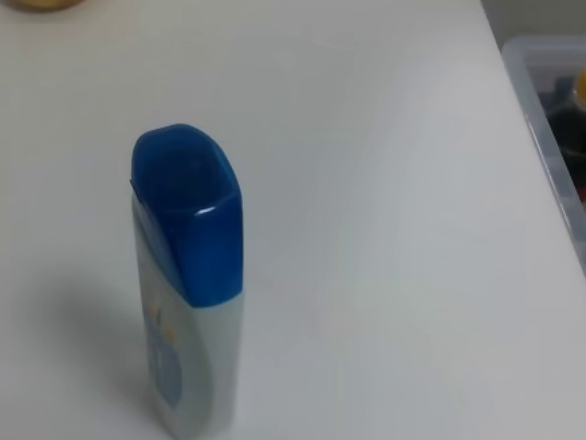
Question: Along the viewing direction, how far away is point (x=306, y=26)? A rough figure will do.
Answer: 59 centimetres

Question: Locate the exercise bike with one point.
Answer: not in frame

